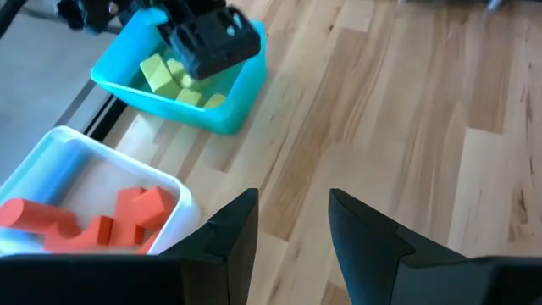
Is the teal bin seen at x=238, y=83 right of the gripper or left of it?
left
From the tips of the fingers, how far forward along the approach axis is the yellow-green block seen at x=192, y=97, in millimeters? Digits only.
229
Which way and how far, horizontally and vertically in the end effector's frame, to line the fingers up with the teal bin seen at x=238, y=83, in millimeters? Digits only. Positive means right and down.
[-47, -28]
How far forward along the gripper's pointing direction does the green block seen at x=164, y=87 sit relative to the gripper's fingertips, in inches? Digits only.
10.0
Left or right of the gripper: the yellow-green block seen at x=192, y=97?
left
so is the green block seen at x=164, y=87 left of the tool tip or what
Yep
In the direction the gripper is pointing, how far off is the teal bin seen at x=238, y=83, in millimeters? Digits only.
195
